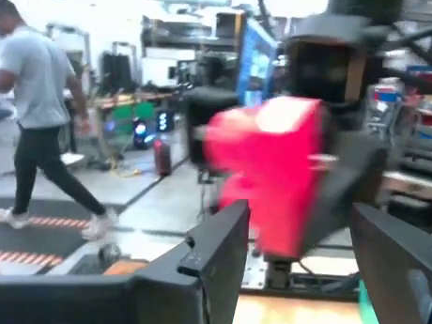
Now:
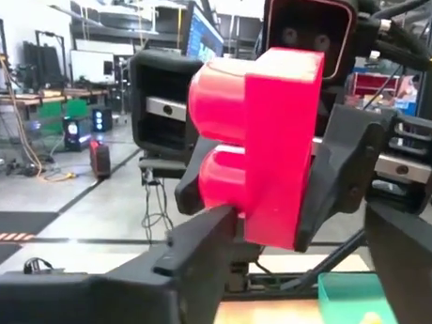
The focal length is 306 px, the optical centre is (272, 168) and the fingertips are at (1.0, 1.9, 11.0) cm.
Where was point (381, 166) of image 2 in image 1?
[394, 185]
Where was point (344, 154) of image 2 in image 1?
[348, 177]
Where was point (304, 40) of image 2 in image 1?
[322, 73]
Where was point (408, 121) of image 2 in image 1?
[422, 144]
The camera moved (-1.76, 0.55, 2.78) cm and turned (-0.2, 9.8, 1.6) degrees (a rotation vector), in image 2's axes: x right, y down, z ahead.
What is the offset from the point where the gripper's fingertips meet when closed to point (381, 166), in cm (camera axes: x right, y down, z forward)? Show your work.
Same point in image 1: (394, 185)
Lens distortion: small
With the camera's turn undone = (394, 185) rotated by (0.2, -9.8, -1.6) degrees = (337, 181)
Disparity in x = 337 - 381 = -44 px
Pixels from centre = 337 - 272 = 65 px
Depth = (focal length · move right - pixels from centre · move ahead) / disparity = (306 · (-1.76) - 65 · 2.78) / (-44) = (-538.56 - 180.7) / (-44) = -719.26 / (-44) = 16.3 cm
Right of the camera = (x - centre x) · depth / focal length = (381 - 272) · 16.3 / 306 = 5.8 cm
Down from the camera = (y - centre y) · depth / focal length = (166 - 168) · 16.3 / 306 = -0.1 cm
Offset = (right, down, depth) - fingertips = (5.8, -0.1, 16.3) - (1.0, 1.9, 11.0) = (4.8, -2.0, 5.3) cm
Between the fingers? no
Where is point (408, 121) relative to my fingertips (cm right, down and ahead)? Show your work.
Same point in image 1: (422, 144)
Lens distortion: small
With the camera's turn undone = (422, 144) rotated by (0.2, -9.8, -1.6) degrees = (361, 141)
Disparity in x = 361 - 408 = -47 px
Pixels from centre = 361 - 272 = 89 px
Depth = (focal length · move right - pixels from centre · move ahead) / disparity = (306 · (-1.76) - 89 · 2.78) / (-47) = (-538.56 - 247.42) / (-47) = -785.98 / (-47) = 16.7 cm
Right of the camera = (x - centre x) · depth / focal length = (408 - 272) · 16.7 / 306 = 7.4 cm
Down from the camera = (y - centre y) · depth / focal length = (121 - 168) · 16.7 / 306 = -2.6 cm
Offset = (right, down, depth) - fingertips = (7.4, -2.6, 16.7) - (1.0, 1.9, 11.0) = (6.4, -4.5, 5.7) cm
Between the fingers? no
